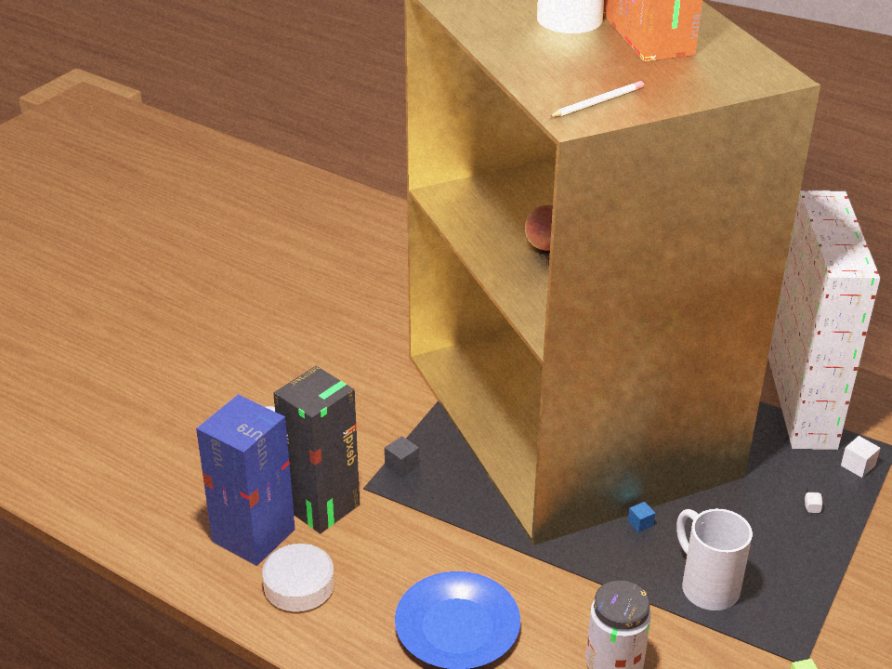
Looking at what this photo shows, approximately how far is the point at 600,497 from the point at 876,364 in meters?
1.544

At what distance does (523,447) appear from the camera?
184.1cm

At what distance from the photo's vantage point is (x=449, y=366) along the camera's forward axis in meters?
1.977

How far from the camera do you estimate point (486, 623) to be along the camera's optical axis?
1606 mm

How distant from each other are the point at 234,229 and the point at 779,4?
2.783 meters

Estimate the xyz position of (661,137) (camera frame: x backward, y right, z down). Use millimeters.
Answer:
(-1402, 222, -204)

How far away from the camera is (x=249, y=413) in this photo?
5.294 ft

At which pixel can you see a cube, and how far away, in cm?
[401,456], 178.6 cm

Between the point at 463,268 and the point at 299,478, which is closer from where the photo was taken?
the point at 299,478

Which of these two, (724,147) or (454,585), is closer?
(724,147)

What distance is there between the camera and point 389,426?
1887 millimetres

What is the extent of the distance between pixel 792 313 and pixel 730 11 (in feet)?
9.422

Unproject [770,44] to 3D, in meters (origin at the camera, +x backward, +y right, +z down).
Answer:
(-4.310, 1.029, -0.920)

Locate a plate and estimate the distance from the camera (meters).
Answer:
(457,620), 1.609 meters

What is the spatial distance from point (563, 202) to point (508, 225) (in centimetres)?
35.6

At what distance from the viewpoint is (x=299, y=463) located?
1.674 m

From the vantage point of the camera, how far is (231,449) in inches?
61.93

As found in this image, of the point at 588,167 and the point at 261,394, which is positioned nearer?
the point at 588,167

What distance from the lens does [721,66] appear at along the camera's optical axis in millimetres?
1486
